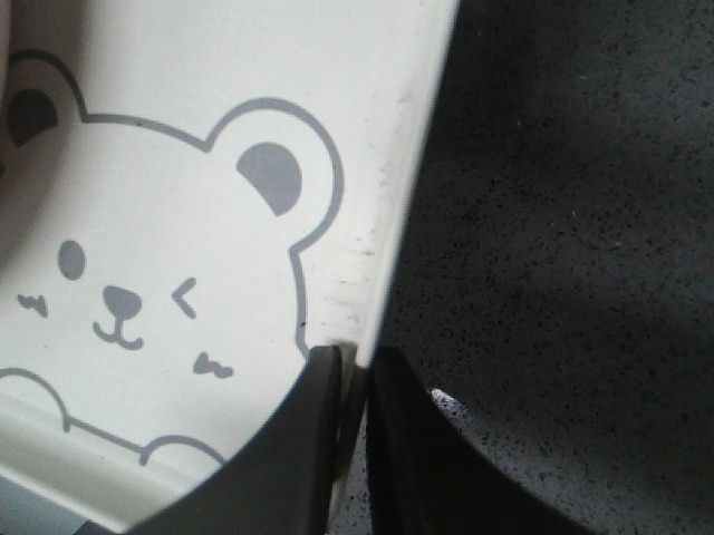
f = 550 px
<question>Less than 20 centimeters between the lens and pixel (278, 41)?</question>
<answer>Yes.</answer>
<question>Give me the depth of pixel (16, 215). Reply in plain English.</question>
<answer>The camera is 14.6 centimeters from pixel (16, 215).</answer>
<question>I'd like the distance from the camera to pixel (44, 57). Reply in plain English.</question>
<answer>I'd estimate 13.6 centimeters.</answer>
